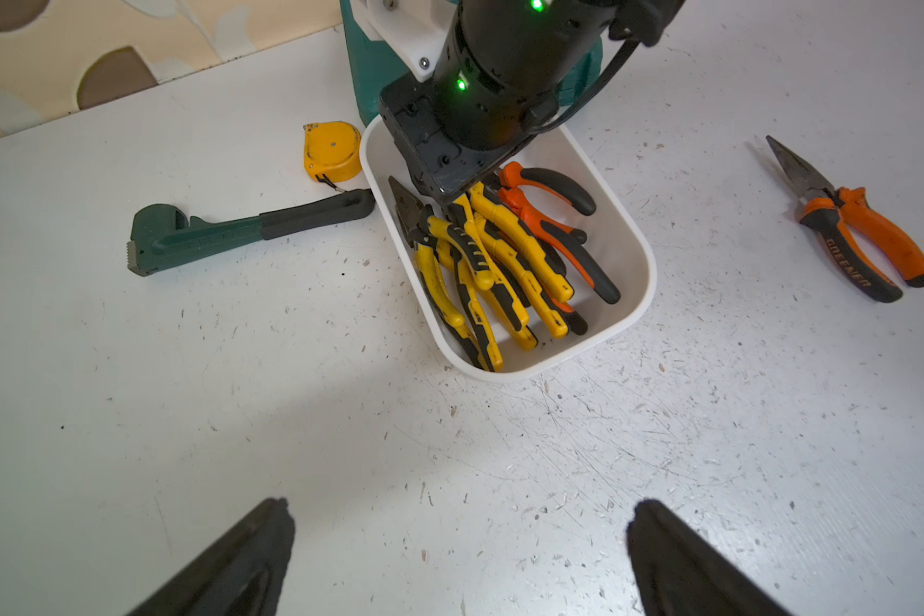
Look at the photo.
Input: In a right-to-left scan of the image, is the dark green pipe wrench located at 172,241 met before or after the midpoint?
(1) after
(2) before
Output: 1
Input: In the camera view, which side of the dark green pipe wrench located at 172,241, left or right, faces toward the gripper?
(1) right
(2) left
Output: 1
